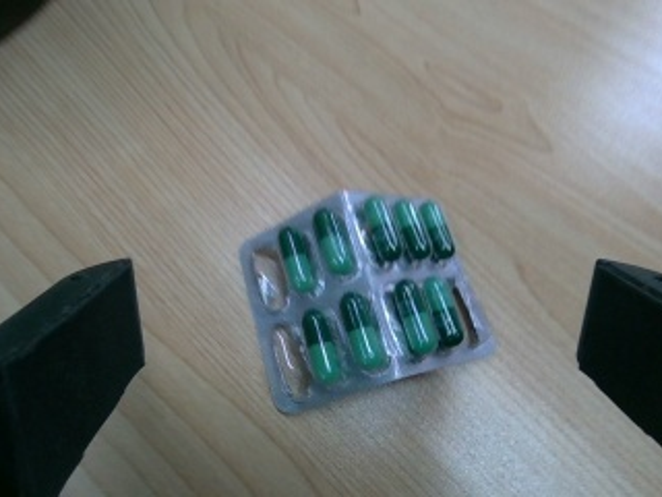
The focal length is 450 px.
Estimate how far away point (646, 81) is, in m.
0.191
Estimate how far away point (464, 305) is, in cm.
14.4
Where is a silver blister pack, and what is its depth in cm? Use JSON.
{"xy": [323, 365], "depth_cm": 12.3}
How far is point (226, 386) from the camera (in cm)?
13.7
